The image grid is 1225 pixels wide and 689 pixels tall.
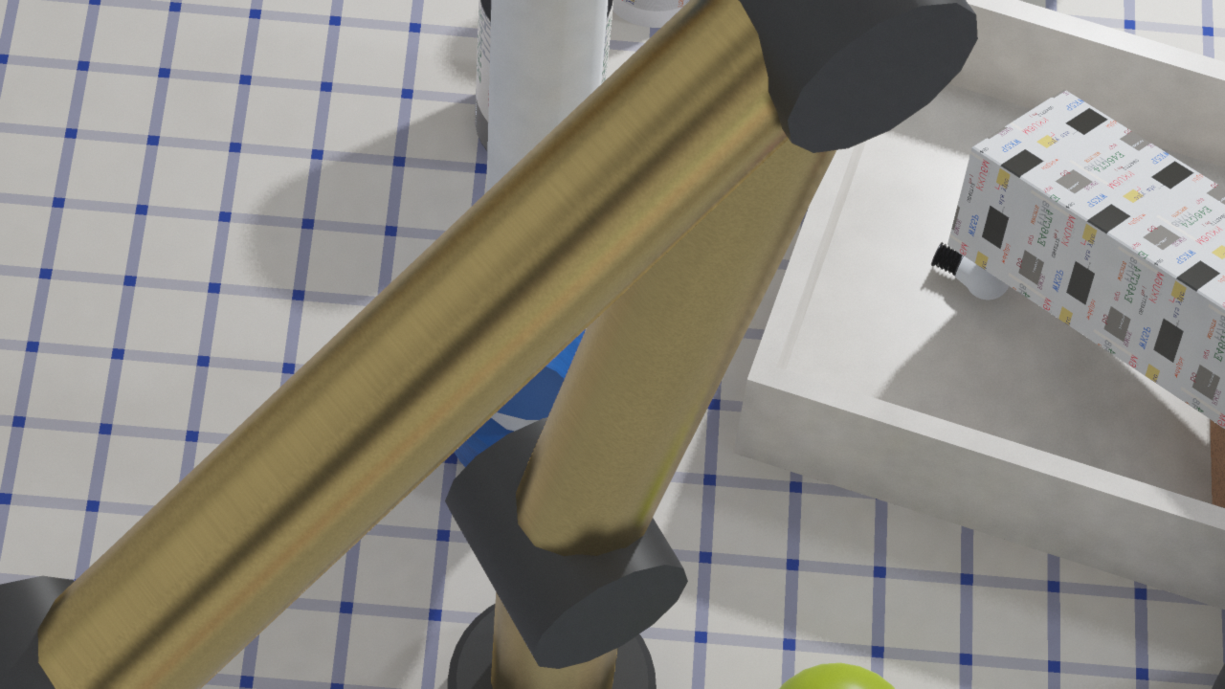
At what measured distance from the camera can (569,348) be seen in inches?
57.51

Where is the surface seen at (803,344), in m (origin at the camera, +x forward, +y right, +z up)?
(1.601, 0.096, 0.000)

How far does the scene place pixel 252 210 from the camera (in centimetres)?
162.5

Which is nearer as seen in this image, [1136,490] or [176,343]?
[1136,490]

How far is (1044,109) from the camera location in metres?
1.559

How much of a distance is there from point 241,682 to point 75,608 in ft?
1.392

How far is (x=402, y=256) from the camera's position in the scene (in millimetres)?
1616

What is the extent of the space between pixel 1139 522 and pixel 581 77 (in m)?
0.392

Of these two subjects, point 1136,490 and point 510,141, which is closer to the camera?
point 510,141

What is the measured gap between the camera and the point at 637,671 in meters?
1.472

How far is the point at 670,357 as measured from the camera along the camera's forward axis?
1.190m

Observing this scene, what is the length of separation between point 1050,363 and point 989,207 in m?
0.106

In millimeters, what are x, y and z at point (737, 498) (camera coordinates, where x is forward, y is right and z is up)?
(1559, 61, -75)

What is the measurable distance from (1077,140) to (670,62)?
53.5cm

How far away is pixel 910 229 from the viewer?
163.8 cm

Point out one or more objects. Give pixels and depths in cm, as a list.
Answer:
- bulb [968,273]: 160.6 cm

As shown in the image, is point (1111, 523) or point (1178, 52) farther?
point (1178, 52)

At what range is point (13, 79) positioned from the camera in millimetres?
1657
